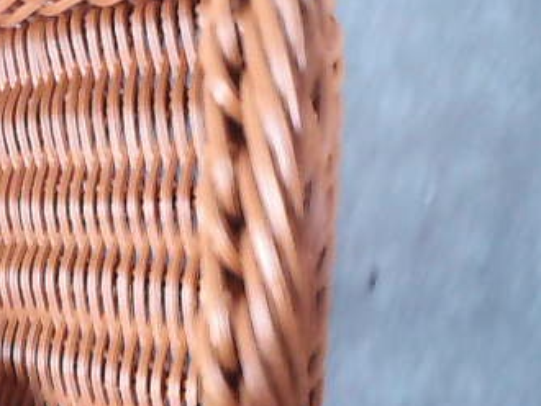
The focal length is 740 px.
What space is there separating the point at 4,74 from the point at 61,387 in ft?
0.321

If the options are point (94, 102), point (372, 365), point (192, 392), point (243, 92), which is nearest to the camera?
point (243, 92)

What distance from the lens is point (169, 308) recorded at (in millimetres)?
181

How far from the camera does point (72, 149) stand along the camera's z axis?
20.9cm

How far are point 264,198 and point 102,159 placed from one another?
0.360 ft

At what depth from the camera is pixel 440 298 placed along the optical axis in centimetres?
22.6

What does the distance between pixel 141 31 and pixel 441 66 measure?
101 millimetres

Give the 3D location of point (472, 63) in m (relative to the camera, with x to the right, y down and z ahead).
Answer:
(0.065, -0.044, 0.243)

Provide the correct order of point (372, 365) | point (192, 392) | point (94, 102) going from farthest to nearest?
point (372, 365) → point (94, 102) → point (192, 392)

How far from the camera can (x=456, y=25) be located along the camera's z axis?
0.817ft

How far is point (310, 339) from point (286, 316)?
0.54 inches

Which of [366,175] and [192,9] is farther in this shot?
[366,175]

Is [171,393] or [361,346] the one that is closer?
[171,393]

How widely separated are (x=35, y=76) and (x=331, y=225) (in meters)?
0.126

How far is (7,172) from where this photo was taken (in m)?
0.224

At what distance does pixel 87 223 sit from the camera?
0.659ft

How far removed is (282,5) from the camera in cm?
10.4

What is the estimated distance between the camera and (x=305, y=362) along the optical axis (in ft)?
0.352

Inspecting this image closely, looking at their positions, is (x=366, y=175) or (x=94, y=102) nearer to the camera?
(x=94, y=102)

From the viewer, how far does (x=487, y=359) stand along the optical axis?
0.706ft

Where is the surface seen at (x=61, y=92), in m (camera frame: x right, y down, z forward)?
(-0.060, -0.031, 0.214)

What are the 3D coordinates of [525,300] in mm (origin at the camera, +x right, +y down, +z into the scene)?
(75, 29, 216)

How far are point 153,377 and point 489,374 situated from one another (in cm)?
9.9
